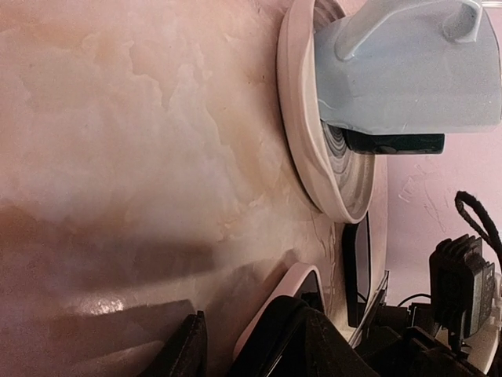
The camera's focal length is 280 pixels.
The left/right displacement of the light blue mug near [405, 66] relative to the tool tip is 7.0 cm to the right.
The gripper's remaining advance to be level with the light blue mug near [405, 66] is 5.7 cm.
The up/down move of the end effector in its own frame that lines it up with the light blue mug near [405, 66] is 9.1 cm up.
